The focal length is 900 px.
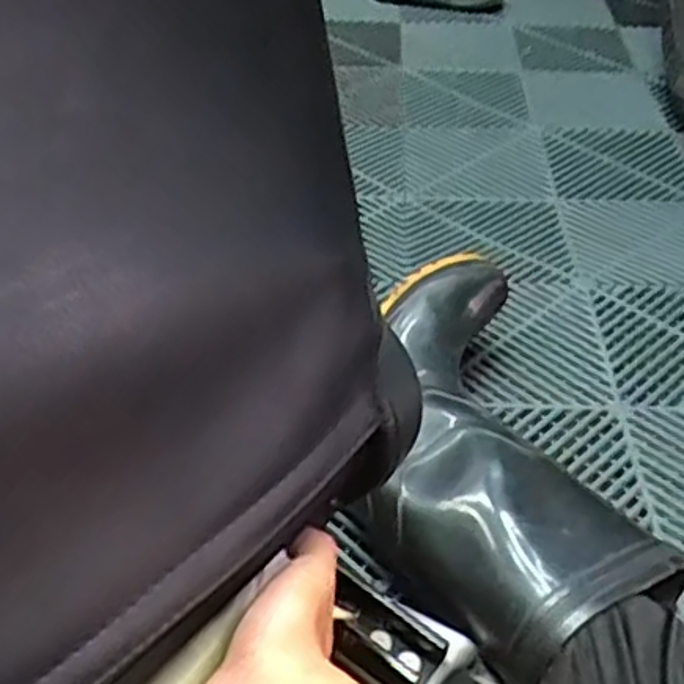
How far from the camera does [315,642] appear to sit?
40.4 cm

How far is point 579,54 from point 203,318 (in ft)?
3.981

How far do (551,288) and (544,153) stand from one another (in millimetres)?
304

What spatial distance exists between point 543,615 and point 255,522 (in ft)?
0.820

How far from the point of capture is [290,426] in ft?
1.409

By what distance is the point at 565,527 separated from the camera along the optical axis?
0.630 metres

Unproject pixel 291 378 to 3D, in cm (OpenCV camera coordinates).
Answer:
(-2.4, 1.7, 42.7)

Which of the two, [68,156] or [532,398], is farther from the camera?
[532,398]

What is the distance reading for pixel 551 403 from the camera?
2.760 feet

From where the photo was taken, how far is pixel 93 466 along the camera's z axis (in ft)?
1.134

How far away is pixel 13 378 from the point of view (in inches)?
12.76

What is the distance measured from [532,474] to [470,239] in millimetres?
432

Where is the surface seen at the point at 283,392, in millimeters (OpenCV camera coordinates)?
(-27, 24, 424)

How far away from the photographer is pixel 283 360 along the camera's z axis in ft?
1.391

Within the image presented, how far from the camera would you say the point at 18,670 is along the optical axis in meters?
0.342

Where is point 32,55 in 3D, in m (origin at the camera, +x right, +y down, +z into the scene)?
(-0.110, -0.102, 0.319)

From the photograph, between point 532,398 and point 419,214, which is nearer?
point 532,398

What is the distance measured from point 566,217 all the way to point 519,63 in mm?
405

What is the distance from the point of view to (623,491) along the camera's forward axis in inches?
29.98

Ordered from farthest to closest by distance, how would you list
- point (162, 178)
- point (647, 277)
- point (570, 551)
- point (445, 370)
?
point (647, 277) → point (445, 370) → point (570, 551) → point (162, 178)

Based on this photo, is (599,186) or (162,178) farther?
(599,186)

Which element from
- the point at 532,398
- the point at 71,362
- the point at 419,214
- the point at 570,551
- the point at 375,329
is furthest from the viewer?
the point at 419,214

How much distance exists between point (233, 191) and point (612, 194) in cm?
82.3
